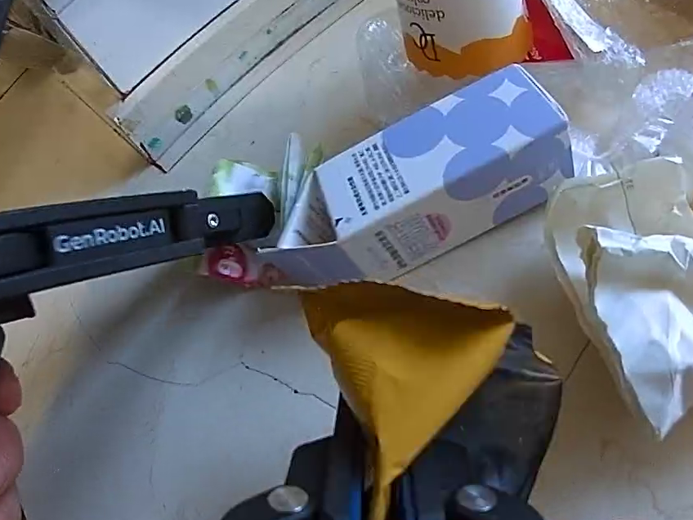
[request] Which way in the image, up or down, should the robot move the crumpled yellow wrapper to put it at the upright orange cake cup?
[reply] up
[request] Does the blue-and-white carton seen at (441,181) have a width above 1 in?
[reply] Yes
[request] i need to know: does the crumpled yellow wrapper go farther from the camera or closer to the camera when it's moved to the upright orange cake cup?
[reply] farther
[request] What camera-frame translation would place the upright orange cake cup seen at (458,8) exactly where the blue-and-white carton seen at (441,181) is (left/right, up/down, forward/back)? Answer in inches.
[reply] left 0.4, then down 2.7, then back 0.5
